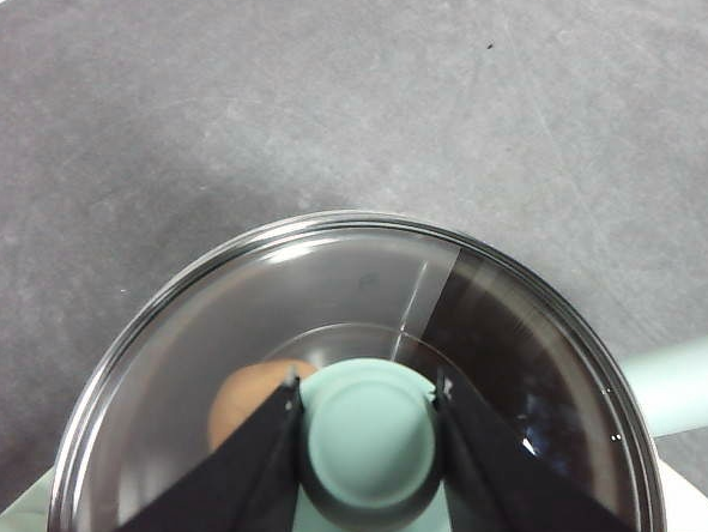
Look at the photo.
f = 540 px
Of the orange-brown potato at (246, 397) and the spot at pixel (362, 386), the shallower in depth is the spot at pixel (362, 386).
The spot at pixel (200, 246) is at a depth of 32.8 centimetres.
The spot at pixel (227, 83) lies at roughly 37.5 centimetres from the camera.
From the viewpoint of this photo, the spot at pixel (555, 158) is 35.8 centimetres away.
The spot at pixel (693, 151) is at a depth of 36.2 centimetres.
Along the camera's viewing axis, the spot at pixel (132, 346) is 15.9 centimetres out.
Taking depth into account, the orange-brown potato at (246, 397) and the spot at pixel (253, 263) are 4.1 centimetres apart.
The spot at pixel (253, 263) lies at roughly 17.1 centimetres from the camera.
